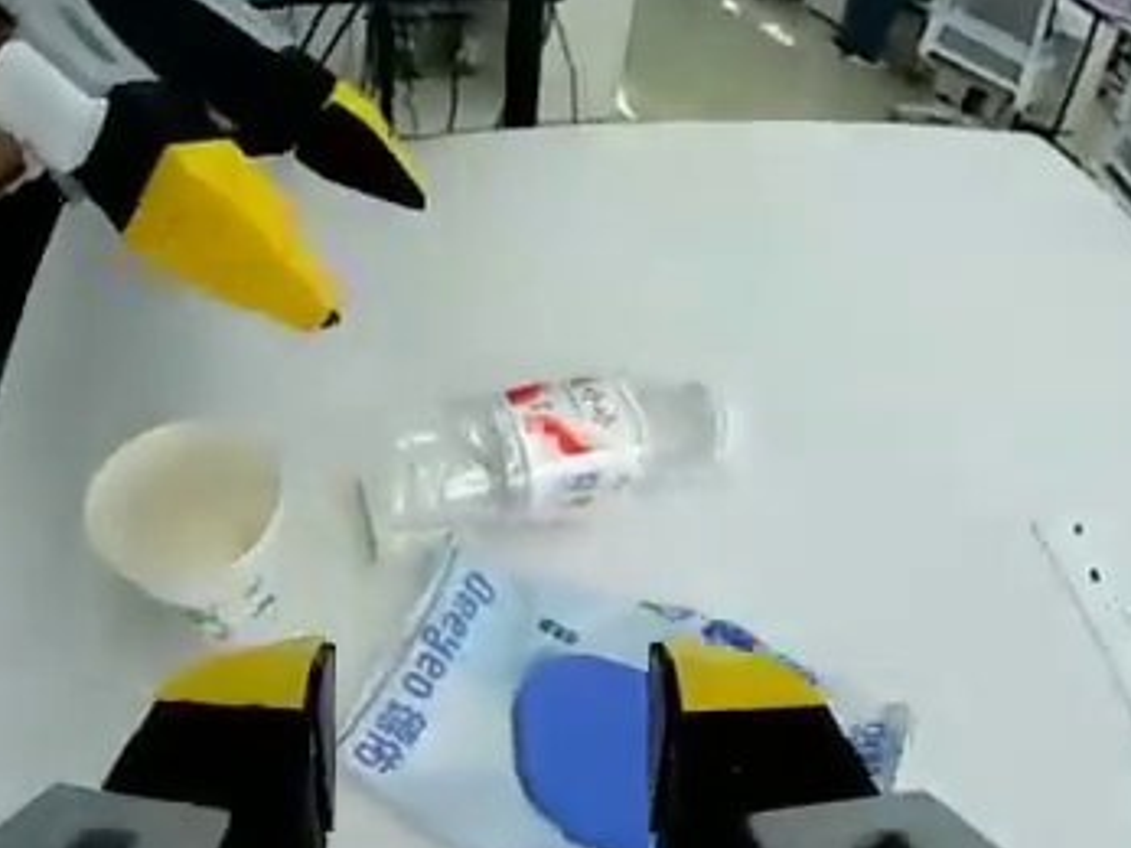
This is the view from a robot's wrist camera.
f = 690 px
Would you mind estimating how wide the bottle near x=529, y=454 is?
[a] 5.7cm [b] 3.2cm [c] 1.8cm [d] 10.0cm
a
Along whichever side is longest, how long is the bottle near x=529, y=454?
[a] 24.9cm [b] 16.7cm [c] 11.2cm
b
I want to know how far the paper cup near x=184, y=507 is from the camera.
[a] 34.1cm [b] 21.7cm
b
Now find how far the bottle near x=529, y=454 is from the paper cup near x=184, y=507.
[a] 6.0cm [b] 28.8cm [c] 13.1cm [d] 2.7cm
c
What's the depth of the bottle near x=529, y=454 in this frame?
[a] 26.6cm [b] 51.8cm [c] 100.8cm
a
